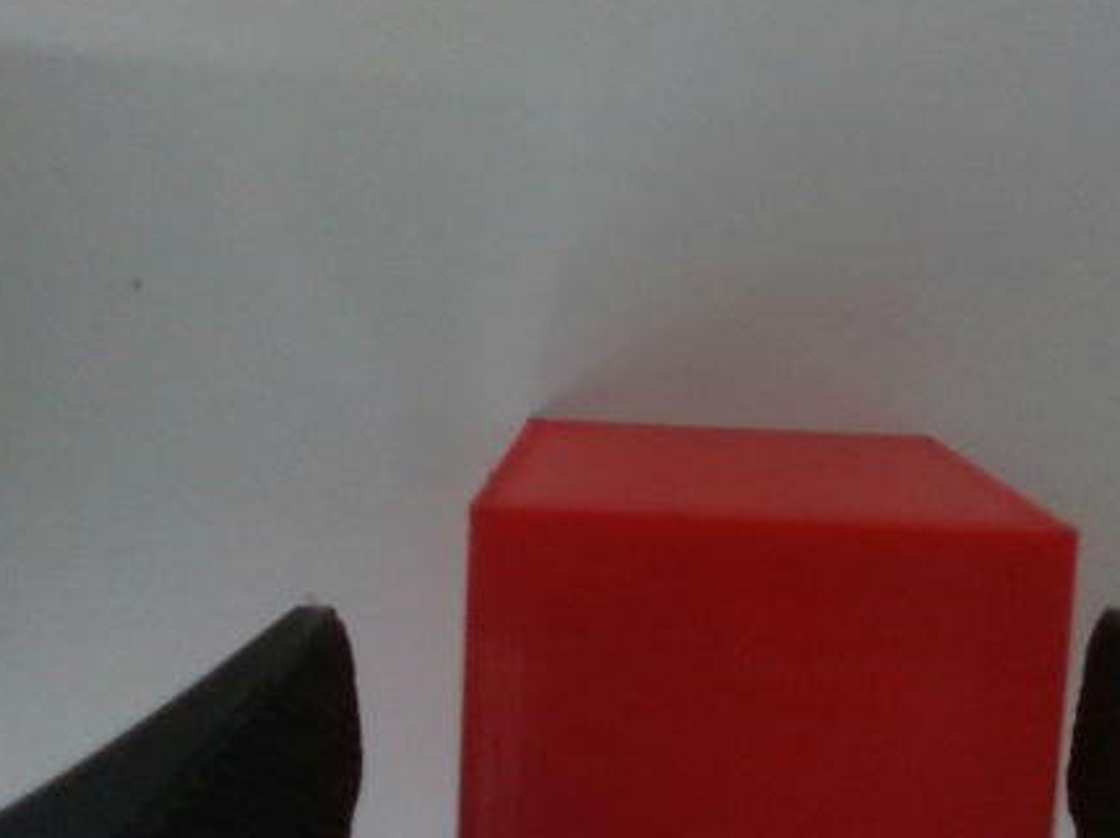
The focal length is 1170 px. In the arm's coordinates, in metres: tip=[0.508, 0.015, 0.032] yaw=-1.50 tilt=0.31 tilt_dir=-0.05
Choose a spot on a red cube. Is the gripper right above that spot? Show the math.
Red cube: pixel (761, 638)
Spot straight below the gripper: (706, 713)
Gap right in the picture ≈ 0.002 m
Gap up in the picture ≈ 0.015 m
Picture right, in the arm's axes = (cos(yaw), sin(yaw)) = (cos(-1.50), sin(-1.50)) = (0.071, -0.997)
Picture up, in the arm's axes = (-sin(yaw), cos(yaw)) = (0.997, 0.071)
Move = gap right * picture right + gap up * picture up = 0.002 * (0.071, -0.997) + 0.015 * (0.997, 0.071) = (0.015, -0.001) m
New position = tip + move = (0.508, 0.015) + (0.015, -0.001) = (0.523, 0.014) m
Distance to move = sqrt(0.015^2 + (-0.001)^2) = 0.015 m
Lined up (within 0.02 m)? 0.015 < 0.02, so yes
